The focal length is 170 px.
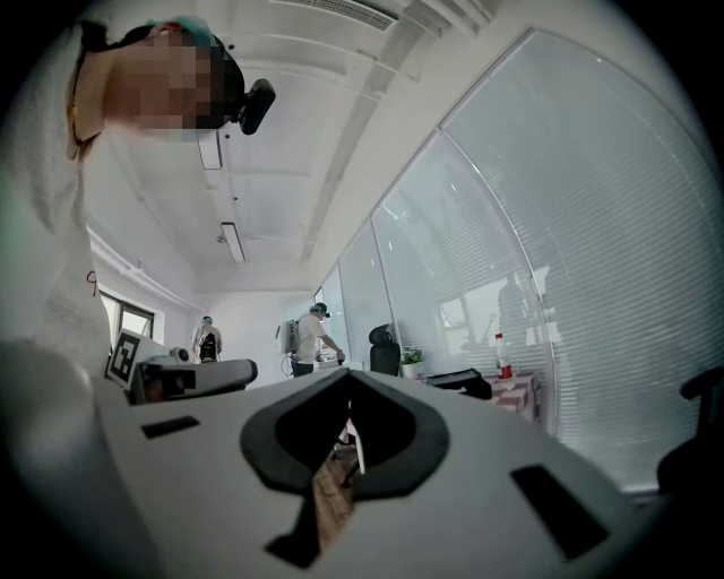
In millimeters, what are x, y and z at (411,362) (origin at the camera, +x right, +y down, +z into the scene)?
(403, 533, 1125)

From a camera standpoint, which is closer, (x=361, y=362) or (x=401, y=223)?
(x=401, y=223)

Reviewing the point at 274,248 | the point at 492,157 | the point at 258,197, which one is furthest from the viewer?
the point at 274,248

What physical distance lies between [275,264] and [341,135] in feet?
11.506

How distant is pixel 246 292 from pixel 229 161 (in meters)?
2.976

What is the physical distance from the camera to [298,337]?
185.5 centimetres

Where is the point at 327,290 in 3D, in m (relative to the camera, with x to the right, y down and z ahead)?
(-0.546, 0.049, 3.414)

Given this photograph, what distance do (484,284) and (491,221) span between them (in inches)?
13.85

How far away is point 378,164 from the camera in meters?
1.676

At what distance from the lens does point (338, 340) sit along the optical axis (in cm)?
286.0

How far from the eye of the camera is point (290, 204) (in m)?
2.835

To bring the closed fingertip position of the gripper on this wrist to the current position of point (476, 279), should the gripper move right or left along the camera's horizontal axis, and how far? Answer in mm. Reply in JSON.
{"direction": "right", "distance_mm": 710}

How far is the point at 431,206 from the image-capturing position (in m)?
1.122

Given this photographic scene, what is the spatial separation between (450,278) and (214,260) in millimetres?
4858

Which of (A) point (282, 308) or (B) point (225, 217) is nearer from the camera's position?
(B) point (225, 217)

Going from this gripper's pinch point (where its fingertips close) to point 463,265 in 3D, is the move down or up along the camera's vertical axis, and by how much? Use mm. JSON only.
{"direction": "up", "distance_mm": 191}

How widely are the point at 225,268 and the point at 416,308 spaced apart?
15.049 ft

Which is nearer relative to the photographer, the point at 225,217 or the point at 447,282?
the point at 447,282

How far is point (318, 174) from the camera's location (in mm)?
2347

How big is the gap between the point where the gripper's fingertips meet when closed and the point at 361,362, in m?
1.796

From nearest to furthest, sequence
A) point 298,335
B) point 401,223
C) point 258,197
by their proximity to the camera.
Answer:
point 401,223, point 298,335, point 258,197

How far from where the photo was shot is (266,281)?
4.125 meters

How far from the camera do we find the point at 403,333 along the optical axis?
1444mm

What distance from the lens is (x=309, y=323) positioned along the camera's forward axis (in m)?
1.844

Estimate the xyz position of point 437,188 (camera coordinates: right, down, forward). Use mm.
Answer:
(595, -716, 1059)

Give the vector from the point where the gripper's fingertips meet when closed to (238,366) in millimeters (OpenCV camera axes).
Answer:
(-116, 31, 44)

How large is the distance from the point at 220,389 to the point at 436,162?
61.14 inches
